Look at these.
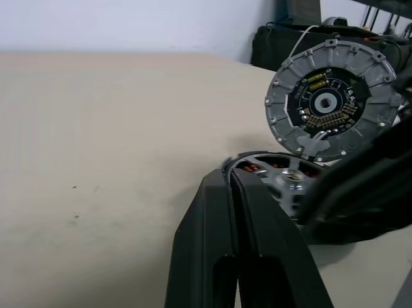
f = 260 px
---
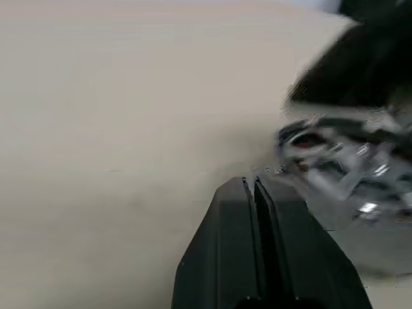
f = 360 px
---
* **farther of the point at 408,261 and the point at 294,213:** the point at 408,261
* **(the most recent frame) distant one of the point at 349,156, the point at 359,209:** the point at 349,156
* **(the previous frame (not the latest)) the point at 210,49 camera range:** 0.91 m
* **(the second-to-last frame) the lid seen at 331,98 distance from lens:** 0.15 m
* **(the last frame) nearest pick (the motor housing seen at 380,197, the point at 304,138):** the motor housing seen at 380,197
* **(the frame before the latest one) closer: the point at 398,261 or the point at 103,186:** the point at 398,261
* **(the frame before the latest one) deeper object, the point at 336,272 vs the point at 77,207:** the point at 77,207
